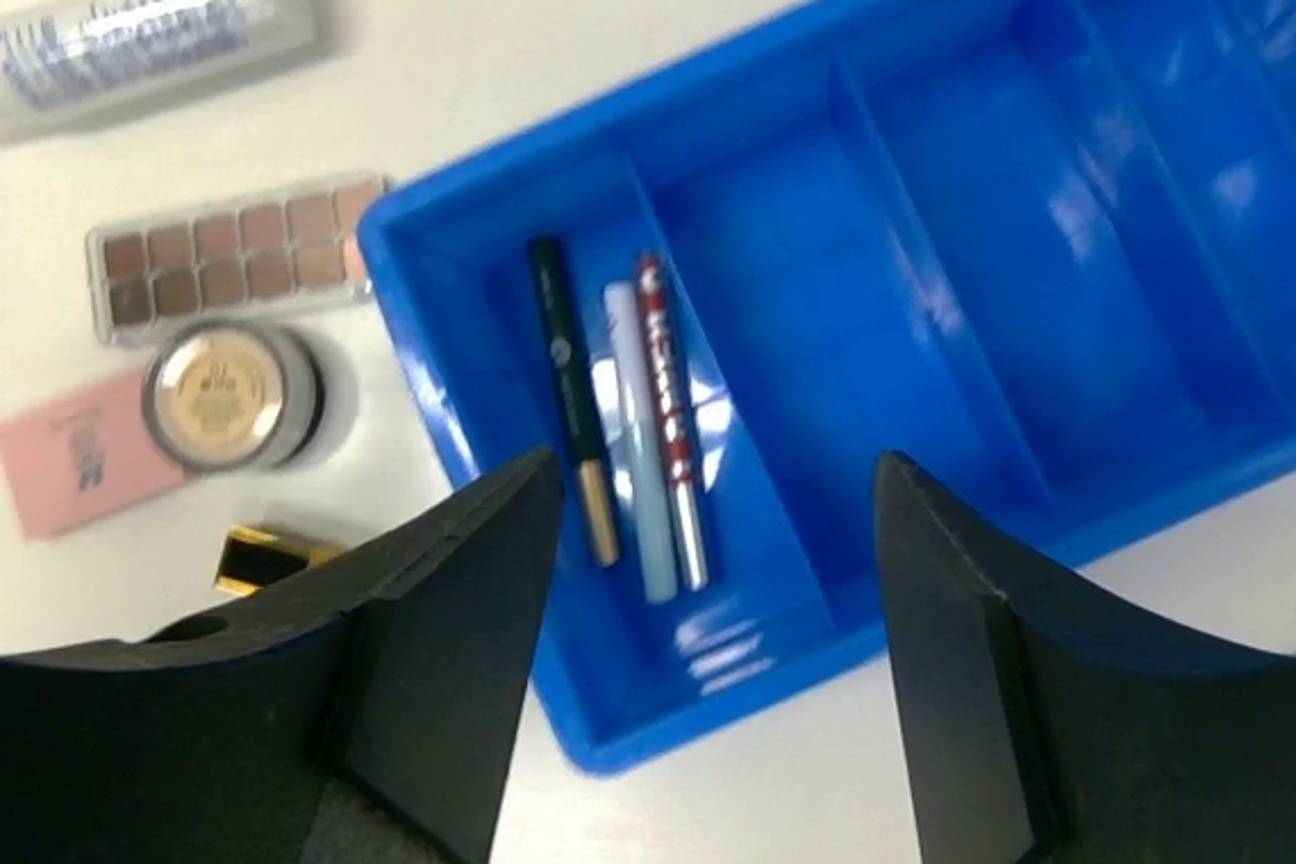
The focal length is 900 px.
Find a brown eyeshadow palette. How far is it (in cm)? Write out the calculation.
Pixel: (276, 248)
Opposite edges: (229, 201), (253, 312)
Size in pixels = √((253 − 229)² + (312 − 201)²) = 114 px
True size ≈ 5.0 cm
Depth = focal length × true size / size in pixels = 900 × 5.0 / 114 = 39.5 cm
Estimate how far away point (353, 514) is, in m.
0.367
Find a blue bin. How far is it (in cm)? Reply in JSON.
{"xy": [1069, 212], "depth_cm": 35.6}
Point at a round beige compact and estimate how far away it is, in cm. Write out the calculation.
Pixel: (235, 389)
Opposite edges: (144, 396), (321, 396)
Size in pixels = 321 − 144 = 177 px
True size ≈ 6.8 cm
Depth = focal length × true size / size in pixels = 900 × 6.8 / 177 = 34.6 cm
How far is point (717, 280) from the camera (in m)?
0.360
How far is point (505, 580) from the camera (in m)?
0.118
